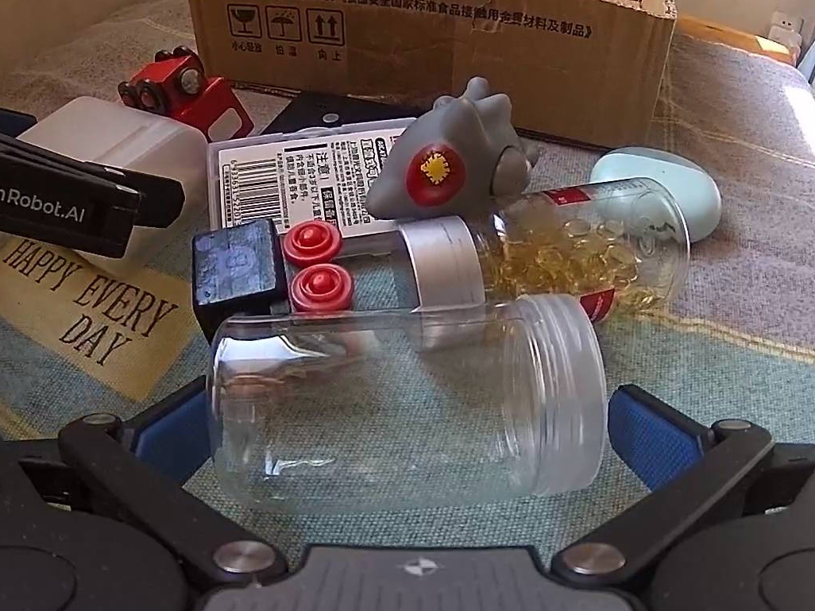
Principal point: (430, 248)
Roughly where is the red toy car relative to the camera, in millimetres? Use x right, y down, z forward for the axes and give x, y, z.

[-103, -68, 226]

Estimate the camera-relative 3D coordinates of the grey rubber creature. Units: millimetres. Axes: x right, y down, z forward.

[13, -28, 182]

